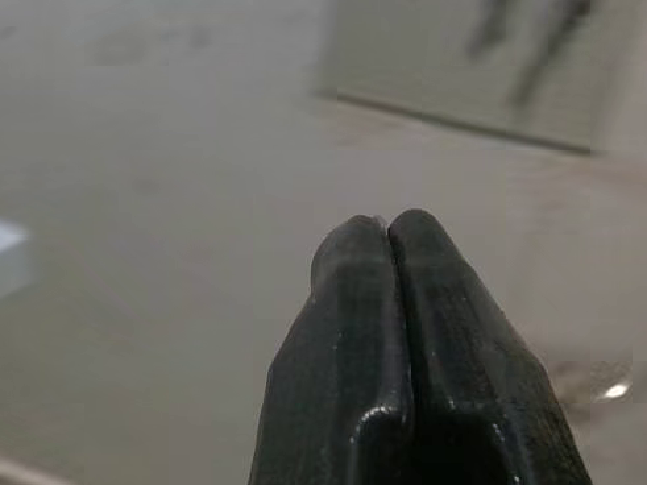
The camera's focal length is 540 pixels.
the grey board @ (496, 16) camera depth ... 500 mm
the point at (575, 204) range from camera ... 547 mm
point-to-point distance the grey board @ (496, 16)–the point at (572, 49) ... 78 mm
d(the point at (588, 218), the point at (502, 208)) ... 86 mm
